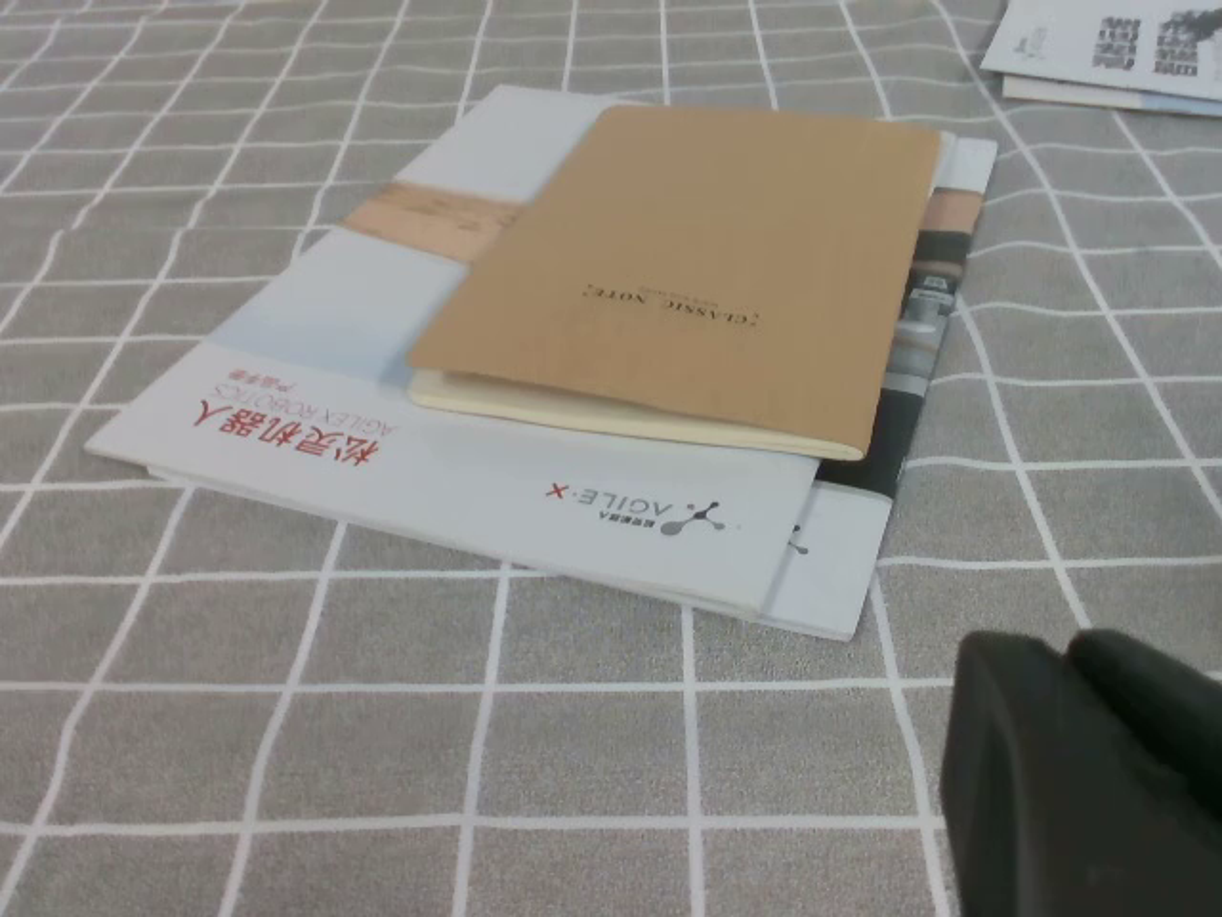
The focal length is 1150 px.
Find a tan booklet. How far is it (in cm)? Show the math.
Pixel: (697, 285)
Endpoints: (488, 249), (902, 295)
Size in pixels = √((902 - 488)² + (295 - 249)²) = 417 px
Actual size ≈ 14.3 cm
Depth = focal length · actual size / size in pixels = 1150 · 14.3 / 417 = 39.4 cm
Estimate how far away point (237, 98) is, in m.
0.562
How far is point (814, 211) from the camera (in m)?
0.417
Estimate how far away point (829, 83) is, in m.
0.545
